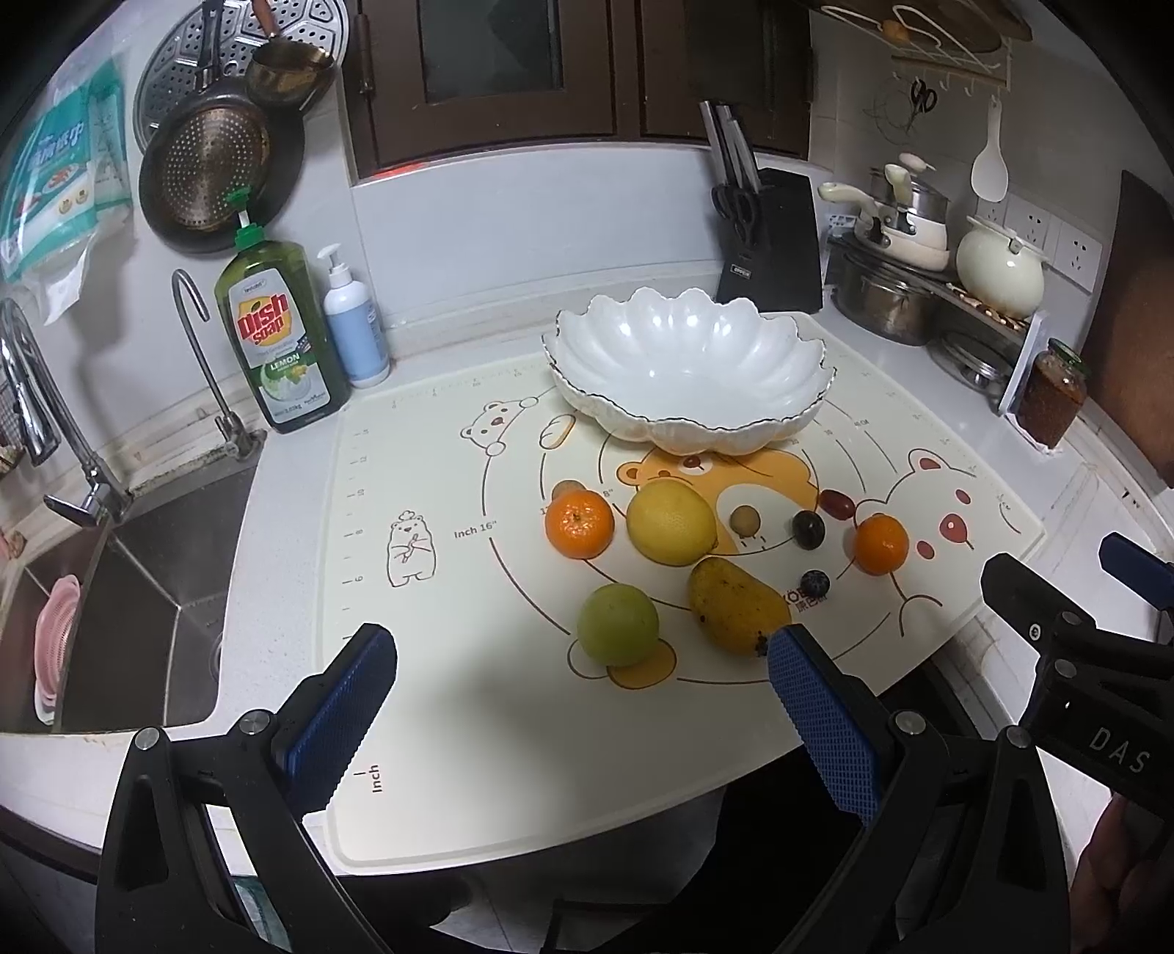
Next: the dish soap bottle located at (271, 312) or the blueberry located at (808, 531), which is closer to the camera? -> blueberry
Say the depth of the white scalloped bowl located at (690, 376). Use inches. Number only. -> 18.9
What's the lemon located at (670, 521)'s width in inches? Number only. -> 2.3
